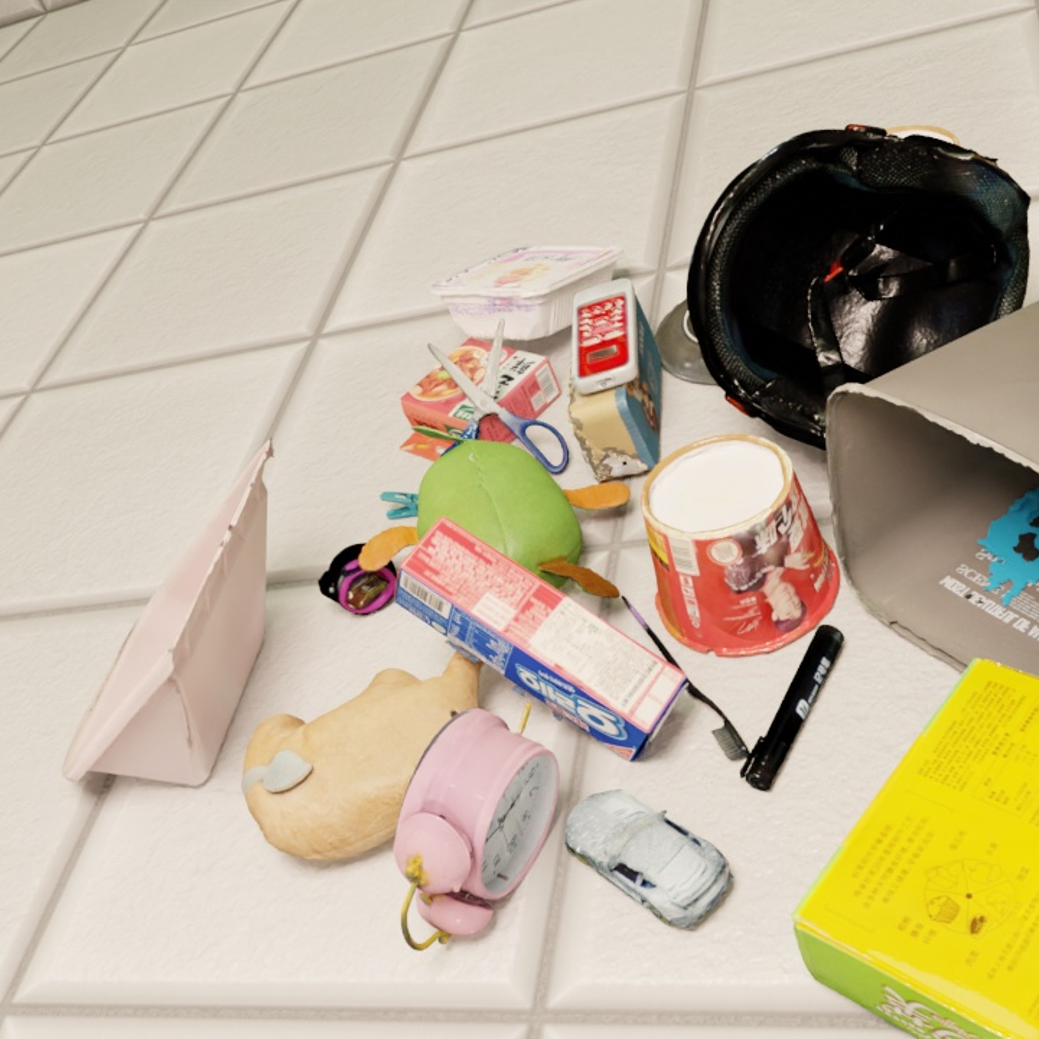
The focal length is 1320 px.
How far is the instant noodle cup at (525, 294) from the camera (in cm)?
130.2
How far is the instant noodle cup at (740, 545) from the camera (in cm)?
95.0
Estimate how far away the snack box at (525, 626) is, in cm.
91.3
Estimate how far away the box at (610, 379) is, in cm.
115.7
